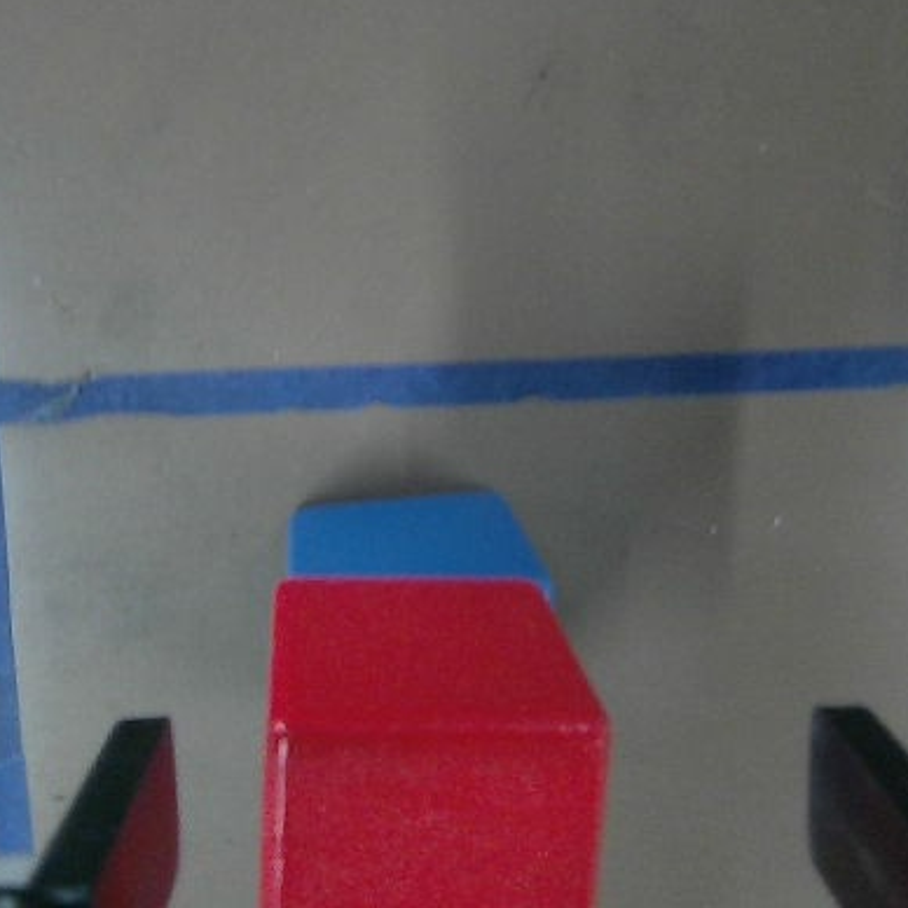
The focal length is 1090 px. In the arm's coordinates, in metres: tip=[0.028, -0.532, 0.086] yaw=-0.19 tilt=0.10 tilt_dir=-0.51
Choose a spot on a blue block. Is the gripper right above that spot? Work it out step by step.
Blue block: at (438, 534)
Spot straight below the gripper: (485, 738)
Error right in the picture ≈ 0.002 m
Error up in the picture ≈ 0.011 m
Picture right, in the arm's axes = (cos(yaw), sin(yaw)) = (cos(-0.19), sin(-0.19)) = (0.982, -0.189)
Picture up, in the arm's axes = (-sin(yaw), cos(yaw)) = (0.189, 0.982)
Move = error right × picture right + error up × picture up = 0.002 × (0.982, -0.189) + 0.011 × (0.189, 0.982) = (0.004, 0.010) m
New position = tip + move = (0.028, -0.532) + (0.004, 0.010) = (0.032, -0.522) m
Length of the move = √(0.004² + 0.010²) = 0.011 m
Lined up (within 0.02 m)? 0.011 < 0.02, so yes
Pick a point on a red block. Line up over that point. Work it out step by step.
Red block: at (438, 721)
Spot straight below the gripper: (485, 738)
Error right in the picture ≈ -0.008 m
Error up in the picture ≈ 0.008 m
Picture right, in the arm's axes = (cos(yaw), sin(yaw)) = (cos(-0.19), sin(-0.19)) = (0.982, -0.189)
Picture up, in the arm's axes = (-sin(yaw), cos(yaw)) = (0.189, 0.982)
Move = error right × picture right + error up × picture up = -0.008 × (0.982, -0.189) + 0.008 × (0.189, 0.982) = (-0.006, 0.009) m
New position = tip + move = (0.028, -0.532) + (-0.006, 0.009) = (0.022, -0.523) m
Length of the move = √((-0.006)² + 0.009²) = 0.011 m
Already lined up (within 0.02 m)? 0.011 < 0.02, so yes
